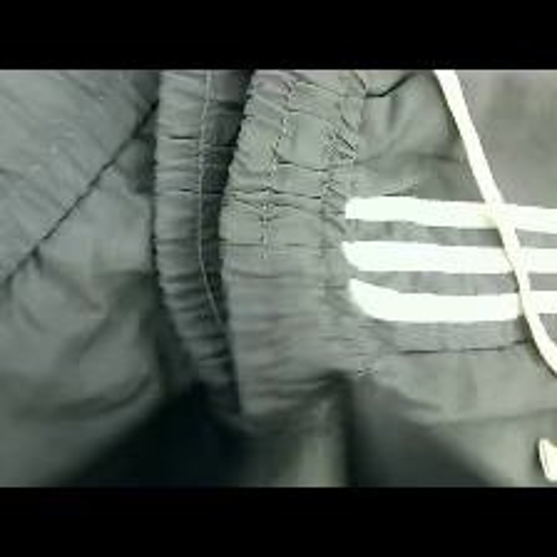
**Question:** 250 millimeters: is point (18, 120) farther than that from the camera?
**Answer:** No

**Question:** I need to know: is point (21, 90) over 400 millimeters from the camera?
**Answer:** No

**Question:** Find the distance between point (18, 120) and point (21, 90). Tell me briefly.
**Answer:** Best guess: 9 millimeters.

